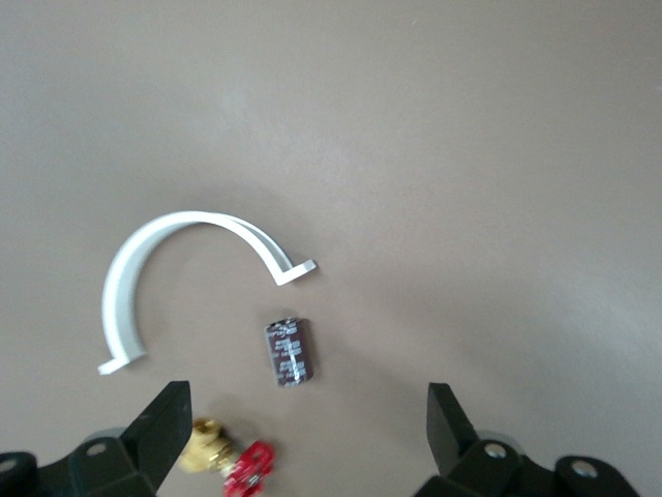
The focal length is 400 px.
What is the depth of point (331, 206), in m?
0.316
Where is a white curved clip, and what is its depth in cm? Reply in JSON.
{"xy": [136, 254], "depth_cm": 33.3}
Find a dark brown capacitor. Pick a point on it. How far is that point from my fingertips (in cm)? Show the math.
Where the fingertips would meet: at (309, 404), depth ≈ 16.4 cm
Dark brown capacitor: at (289, 352), depth ≈ 30.1 cm
Ahead = object depth − fingertip depth = 30.1 − 16.4 = 13.7 cm
Right of the fingertips ≈ -2.4 cm
Down from the fingertips ≈ 1.2 cm
Total distance = √(ahead² + right² + down²) = √(13.7² + (-2.4)² + 1.2²) = 14.0 cm
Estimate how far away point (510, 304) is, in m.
0.298
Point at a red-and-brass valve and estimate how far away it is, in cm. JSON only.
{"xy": [230, 466], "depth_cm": 32.1}
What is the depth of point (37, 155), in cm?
35.7
